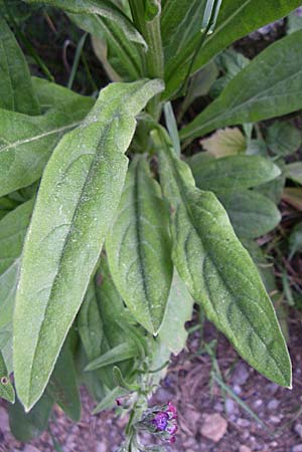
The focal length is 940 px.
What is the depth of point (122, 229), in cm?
54.9
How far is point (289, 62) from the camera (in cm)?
58.6
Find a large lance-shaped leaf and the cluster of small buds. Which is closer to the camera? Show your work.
Large lance-shaped leaf: pixel (71, 231), depth ≈ 44.7 cm
Cluster of small buds: pixel (161, 422), depth ≈ 49.5 cm
Depths: 44.7 < 49.5
Closer to the camera: large lance-shaped leaf
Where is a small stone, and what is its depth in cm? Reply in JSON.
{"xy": [213, 427], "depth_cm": 69.8}
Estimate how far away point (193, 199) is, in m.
0.547
